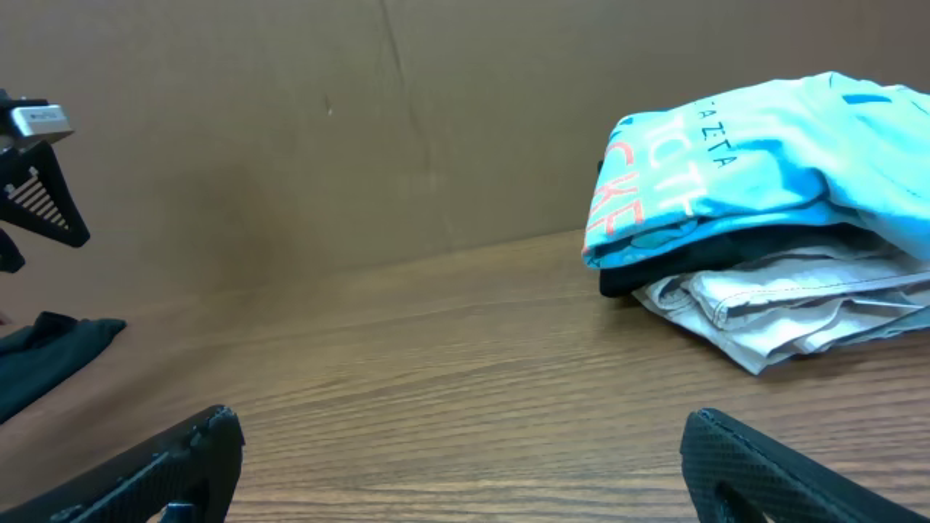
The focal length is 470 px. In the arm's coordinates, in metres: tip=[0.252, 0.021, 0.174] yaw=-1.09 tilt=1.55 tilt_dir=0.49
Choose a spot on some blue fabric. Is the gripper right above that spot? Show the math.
Blue fabric: at (786, 151)
Going straight down, the gripper lands: below the image
Error right in the image ≈ 0.210 m
Error up in the image ≈ 0.242 m
Image right, in the arm's axes = (cos(yaw), sin(yaw)) = (cos(-1.09), sin(-1.09)) = (0.462, -0.887)
Image up, in the arm's axes = (-sin(yaw), cos(yaw)) = (0.887, 0.462)
Move = error right * image right + error up * image up = 0.210 * (0.462, -0.887) + 0.242 * (0.887, 0.462) = (0.312, -0.074) m
Goal = tip + move = (0.252, 0.021) + (0.312, -0.074) = (0.564, -0.053) m
Distance to move = sqrt(0.312^2 + (-0.074)^2) = 0.321 m
Lined up (within 0.02 m)? 0.321 >= 0.02, so no
